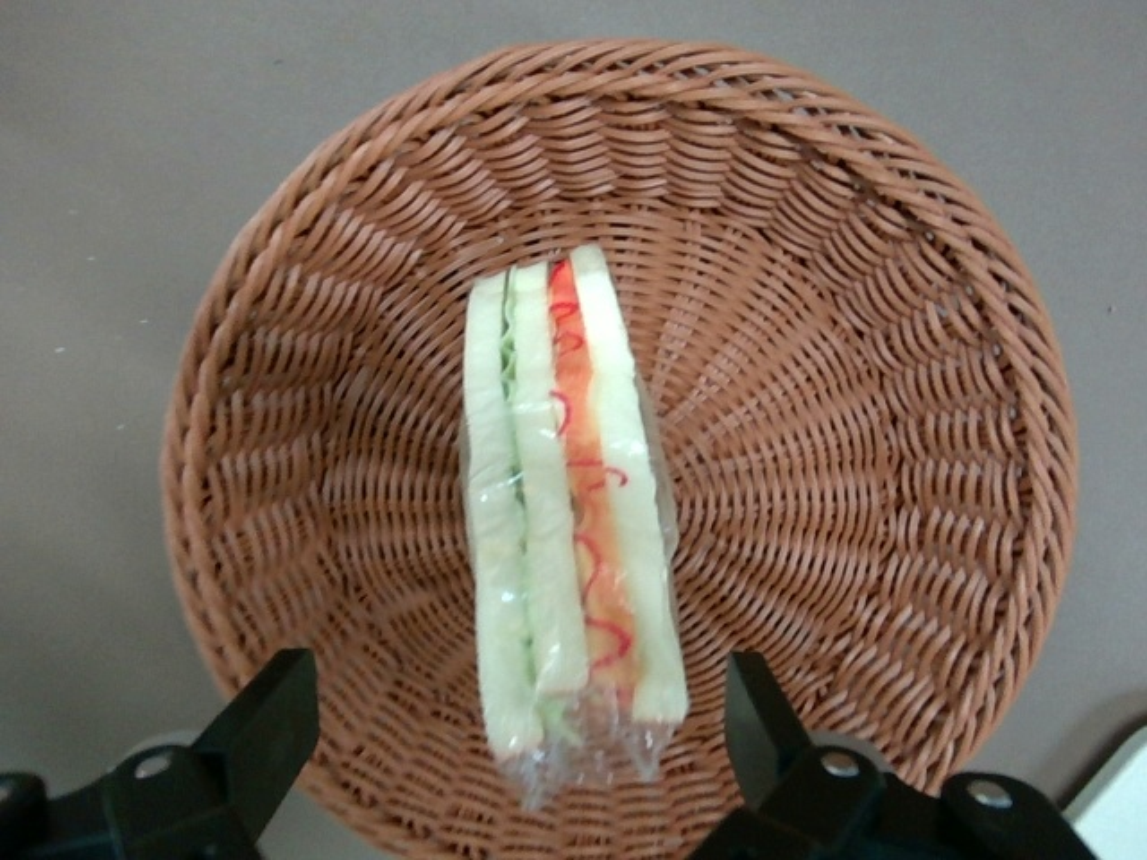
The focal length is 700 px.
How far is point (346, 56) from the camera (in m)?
0.252
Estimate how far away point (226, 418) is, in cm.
22.8
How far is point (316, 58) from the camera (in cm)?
25.2
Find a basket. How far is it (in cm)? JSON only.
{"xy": [846, 348], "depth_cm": 25.4}
